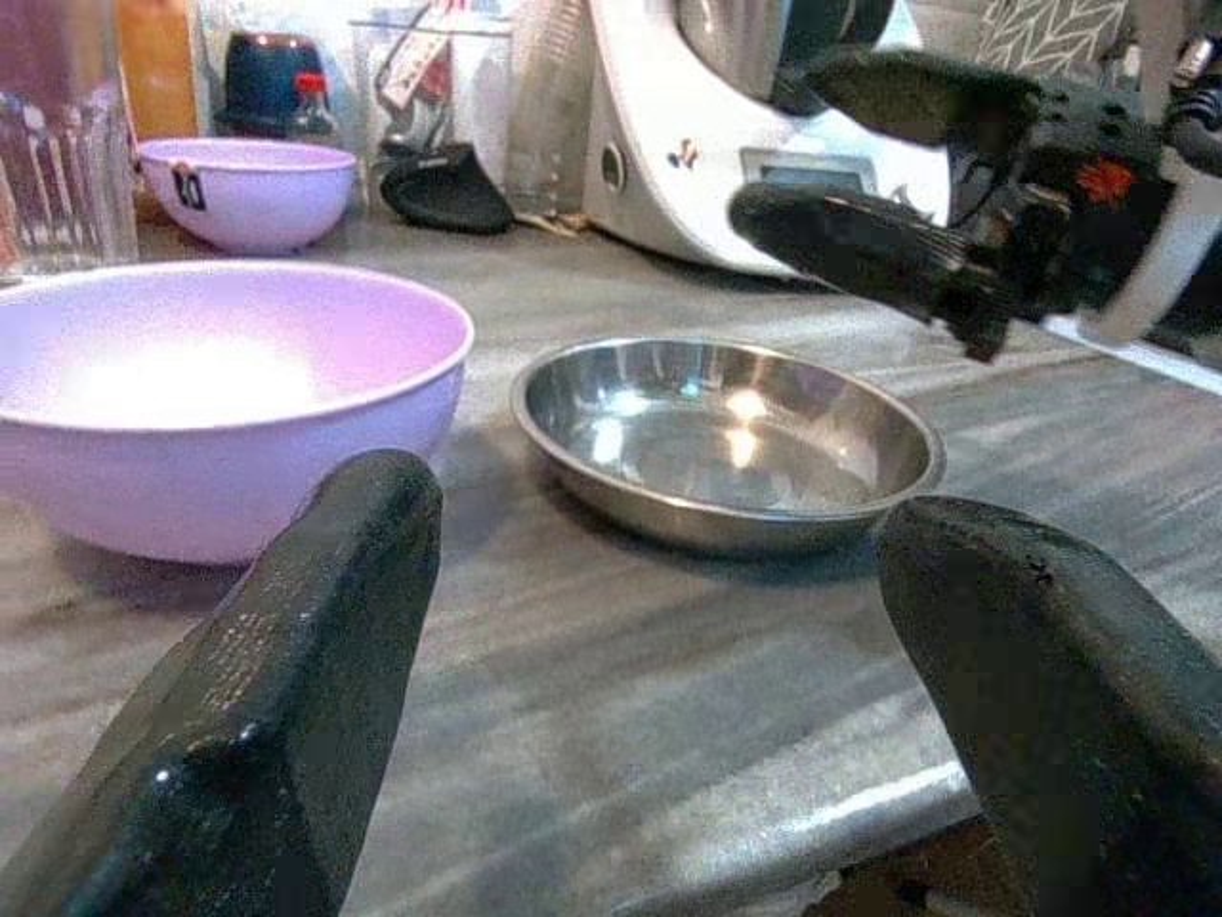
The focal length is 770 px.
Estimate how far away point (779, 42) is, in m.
0.576
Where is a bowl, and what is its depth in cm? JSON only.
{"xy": [718, 447], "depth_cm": 30.4}
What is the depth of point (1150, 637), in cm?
6.5
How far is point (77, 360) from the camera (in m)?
0.238
